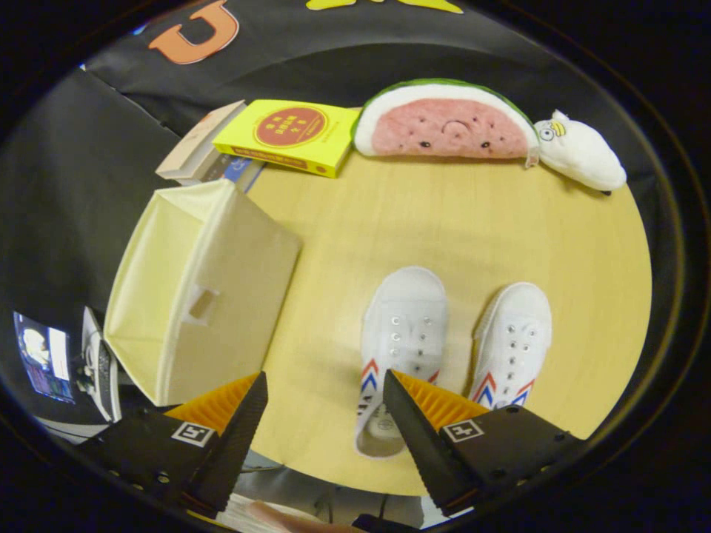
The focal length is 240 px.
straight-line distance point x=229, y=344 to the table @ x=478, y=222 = 368 millimeters
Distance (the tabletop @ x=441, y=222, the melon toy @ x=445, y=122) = 173 millimeters
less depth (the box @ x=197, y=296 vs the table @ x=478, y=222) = The box
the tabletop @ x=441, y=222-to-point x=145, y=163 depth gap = 237 millimeters
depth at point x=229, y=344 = 236 millimeters
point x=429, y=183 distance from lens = 341 millimeters
